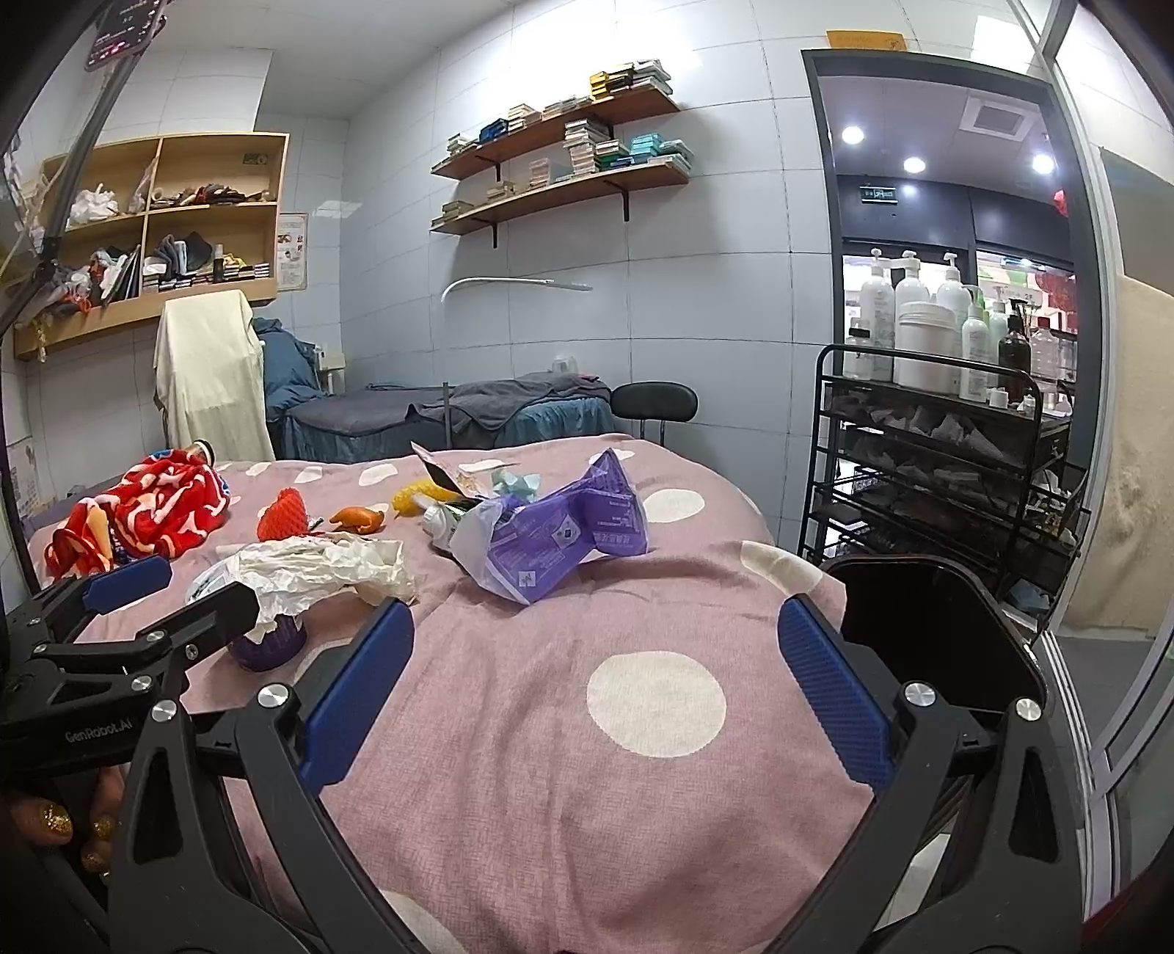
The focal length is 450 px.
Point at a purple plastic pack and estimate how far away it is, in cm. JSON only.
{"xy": [519, 548], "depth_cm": 31.0}
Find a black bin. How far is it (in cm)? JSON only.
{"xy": [923, 614], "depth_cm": 41.9}
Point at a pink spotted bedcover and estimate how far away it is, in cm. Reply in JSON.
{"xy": [605, 766], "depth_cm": 16.1}
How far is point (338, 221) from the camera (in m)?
2.57
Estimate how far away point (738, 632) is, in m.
0.25
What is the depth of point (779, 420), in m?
1.38
